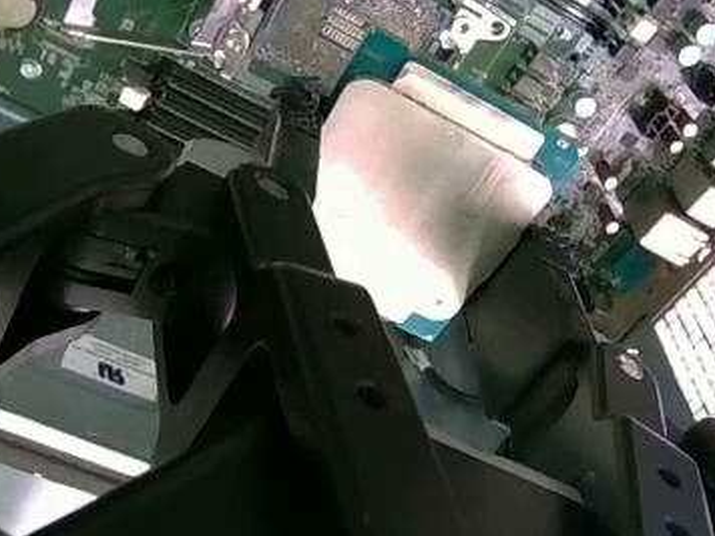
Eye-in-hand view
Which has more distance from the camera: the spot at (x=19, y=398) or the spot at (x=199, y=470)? the spot at (x=19, y=398)
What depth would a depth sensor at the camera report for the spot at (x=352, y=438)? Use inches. ~2.8 in
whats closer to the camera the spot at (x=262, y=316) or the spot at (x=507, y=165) the spot at (x=262, y=316)
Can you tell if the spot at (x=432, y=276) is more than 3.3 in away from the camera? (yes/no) yes
